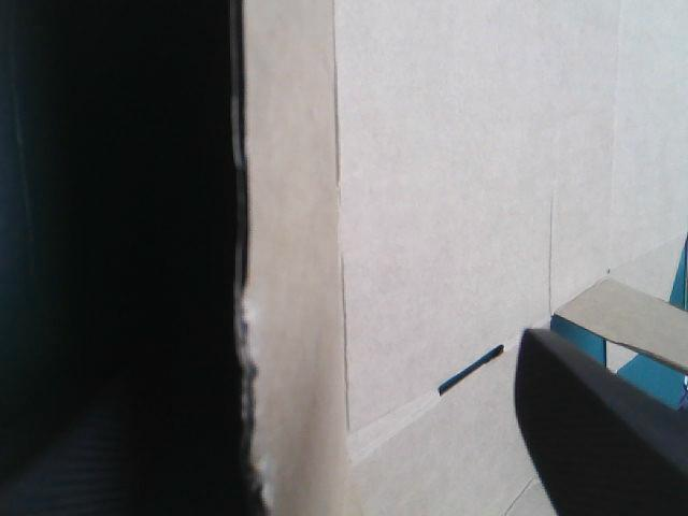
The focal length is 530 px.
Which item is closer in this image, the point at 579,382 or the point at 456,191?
the point at 579,382

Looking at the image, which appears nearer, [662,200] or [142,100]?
[142,100]

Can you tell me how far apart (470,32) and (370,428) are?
169 mm

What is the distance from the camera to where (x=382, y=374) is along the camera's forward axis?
20.7 cm

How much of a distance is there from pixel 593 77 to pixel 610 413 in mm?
318

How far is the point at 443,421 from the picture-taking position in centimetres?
24.7

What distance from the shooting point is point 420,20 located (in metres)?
0.202

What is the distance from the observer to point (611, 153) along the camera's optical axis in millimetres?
390

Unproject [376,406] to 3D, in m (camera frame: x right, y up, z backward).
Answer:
(0.014, -0.068, -0.206)

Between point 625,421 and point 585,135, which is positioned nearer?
point 625,421

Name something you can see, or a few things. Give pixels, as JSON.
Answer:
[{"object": "edge strip", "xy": [291, 324]}]

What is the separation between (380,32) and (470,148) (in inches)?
3.04

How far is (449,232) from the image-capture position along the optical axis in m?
0.235

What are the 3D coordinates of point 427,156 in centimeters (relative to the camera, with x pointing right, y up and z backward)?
(3.5, 3.0, -21.5)

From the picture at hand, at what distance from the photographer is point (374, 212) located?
0.194 metres

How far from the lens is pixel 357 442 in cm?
19.9

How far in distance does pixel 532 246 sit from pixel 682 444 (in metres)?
0.239

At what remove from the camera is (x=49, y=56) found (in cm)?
10.7
